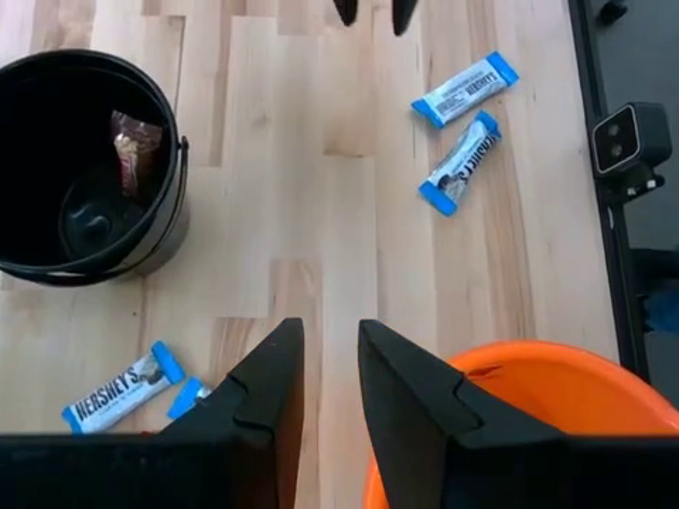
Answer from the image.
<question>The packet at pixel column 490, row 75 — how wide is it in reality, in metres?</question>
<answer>0.032 meters</answer>
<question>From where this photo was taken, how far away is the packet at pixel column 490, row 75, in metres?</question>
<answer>0.402 meters</answer>
